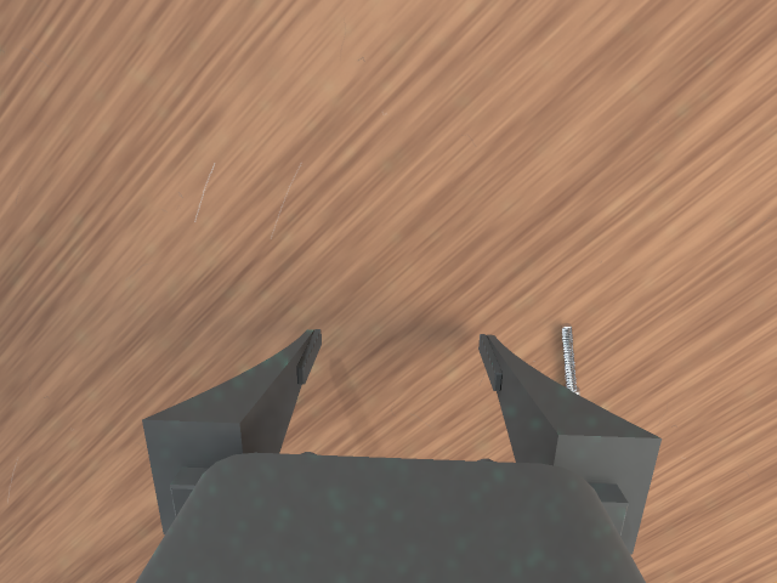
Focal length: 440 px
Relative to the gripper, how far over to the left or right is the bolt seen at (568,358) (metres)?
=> 0.065 metres right.
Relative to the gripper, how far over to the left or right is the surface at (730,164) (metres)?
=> 0.111 metres right.
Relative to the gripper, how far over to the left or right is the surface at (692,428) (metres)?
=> 0.123 metres right.
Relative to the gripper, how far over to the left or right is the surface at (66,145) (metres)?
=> 0.116 metres left.
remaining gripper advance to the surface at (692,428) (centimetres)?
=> 1.0 centimetres.
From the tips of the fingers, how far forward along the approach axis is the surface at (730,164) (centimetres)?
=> 0.8 centimetres.
